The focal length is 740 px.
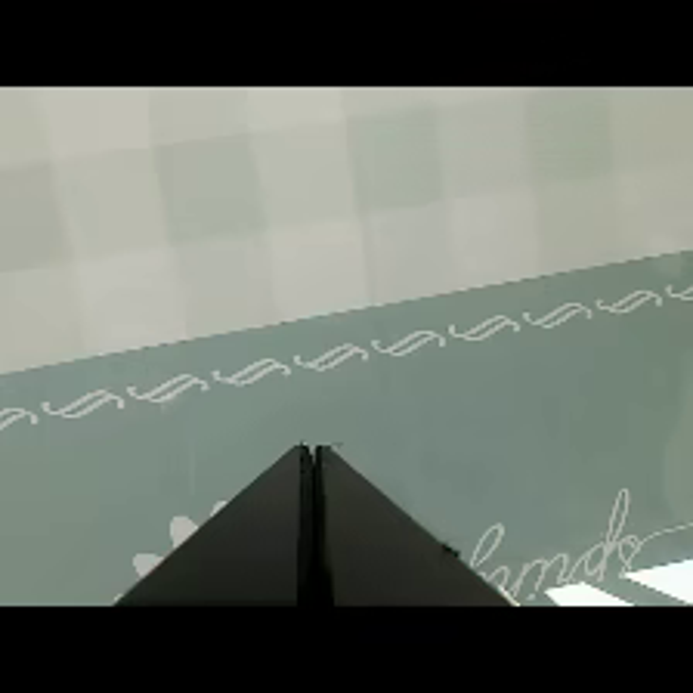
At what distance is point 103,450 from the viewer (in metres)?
0.309

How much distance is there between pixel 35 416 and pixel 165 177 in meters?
0.110

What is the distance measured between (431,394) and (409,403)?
0.011m

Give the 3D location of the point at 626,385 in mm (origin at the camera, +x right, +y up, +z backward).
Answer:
(143, -13, -350)

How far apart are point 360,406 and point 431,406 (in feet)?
0.108

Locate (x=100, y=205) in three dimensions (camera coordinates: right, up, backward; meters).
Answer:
(-0.088, 0.061, -0.294)

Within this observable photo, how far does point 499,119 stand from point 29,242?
0.201 metres

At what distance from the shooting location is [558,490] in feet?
1.153

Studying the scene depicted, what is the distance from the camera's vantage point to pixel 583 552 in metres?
0.359

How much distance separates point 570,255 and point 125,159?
197 mm

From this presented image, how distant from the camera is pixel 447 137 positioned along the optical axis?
31.5 cm

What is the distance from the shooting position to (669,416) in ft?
1.170

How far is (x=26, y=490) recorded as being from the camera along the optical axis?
305 millimetres

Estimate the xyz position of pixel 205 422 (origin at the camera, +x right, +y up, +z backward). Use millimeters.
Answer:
(-50, -27, -315)

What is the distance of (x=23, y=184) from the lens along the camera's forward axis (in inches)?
11.34

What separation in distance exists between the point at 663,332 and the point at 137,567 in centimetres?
26.2

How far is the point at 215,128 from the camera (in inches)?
11.72

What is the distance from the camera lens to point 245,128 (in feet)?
0.983
